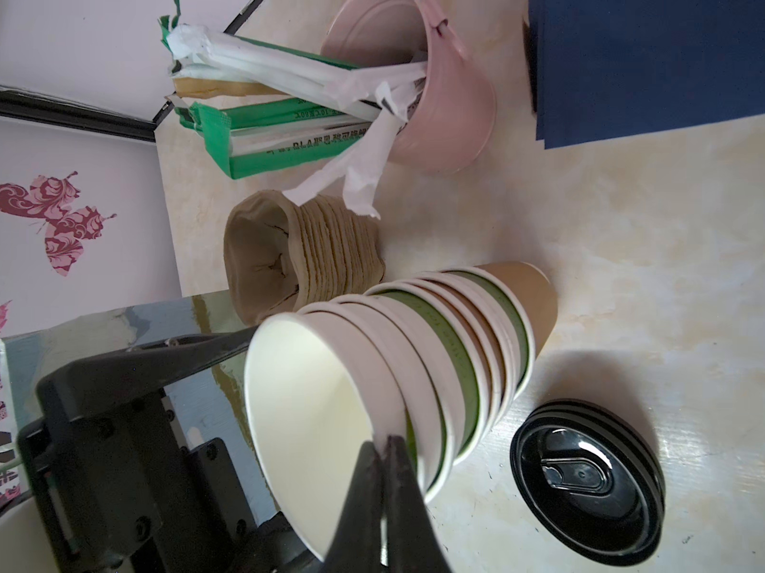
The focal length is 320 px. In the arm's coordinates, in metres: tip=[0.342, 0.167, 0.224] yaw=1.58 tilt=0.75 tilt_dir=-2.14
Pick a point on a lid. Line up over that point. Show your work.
Lid: at (588, 476)
Spot straight below the gripper: (408, 441)
Gap right in the image ≈ 0.035 m
Gap up in the image ≈ -0.092 m
Image right, in the arm's axes = (cos(yaw), sin(yaw)) = (cos(1.58), sin(1.58)) = (-0.009, 1.000)
Image up, in the arm's axes = (-sin(yaw), cos(yaw)) = (-1.000, -0.009)
Move = gap right * image right + gap up * image up = 0.035 * (-0.009, 1.000) + (-0.092) * (-1.000, -0.009) = (0.092, 0.036) m
Goal = tip + move = (0.342, 0.167) + (0.092, 0.036) = (0.434, 0.203) m
Length of the move = sqrt(0.092^2 + 0.036^2) = 0.099 m
Lined up to begin with (within 0.02 m)? 0.099 >= 0.02, so no
